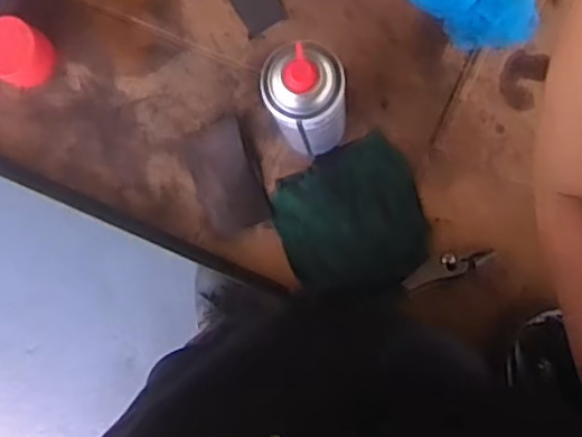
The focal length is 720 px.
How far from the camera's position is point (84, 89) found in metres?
0.774

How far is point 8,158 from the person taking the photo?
0.778 meters

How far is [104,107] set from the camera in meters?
0.773

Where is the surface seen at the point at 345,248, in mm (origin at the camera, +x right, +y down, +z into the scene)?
(55, 30, 736)

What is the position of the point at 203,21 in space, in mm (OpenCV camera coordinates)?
(-94, -210, 764)

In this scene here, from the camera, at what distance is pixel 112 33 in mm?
773

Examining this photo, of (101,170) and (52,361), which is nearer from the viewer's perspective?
(101,170)

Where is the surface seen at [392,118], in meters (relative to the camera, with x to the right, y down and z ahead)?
(0.105, -0.104, 0.748)

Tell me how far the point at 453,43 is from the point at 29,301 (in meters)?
1.270

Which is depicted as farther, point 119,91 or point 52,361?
point 52,361

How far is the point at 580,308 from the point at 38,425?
146.9 cm

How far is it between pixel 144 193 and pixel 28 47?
0.192 m

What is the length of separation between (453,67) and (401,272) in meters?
0.216

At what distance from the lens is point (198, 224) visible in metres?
0.760

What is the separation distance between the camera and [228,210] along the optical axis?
751 mm

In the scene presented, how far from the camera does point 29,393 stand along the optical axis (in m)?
1.602

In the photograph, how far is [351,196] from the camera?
0.735 metres

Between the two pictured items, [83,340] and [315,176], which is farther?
[83,340]

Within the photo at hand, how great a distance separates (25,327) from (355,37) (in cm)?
122.0

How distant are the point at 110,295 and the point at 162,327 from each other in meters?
0.158

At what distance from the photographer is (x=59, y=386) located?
158.8 centimetres
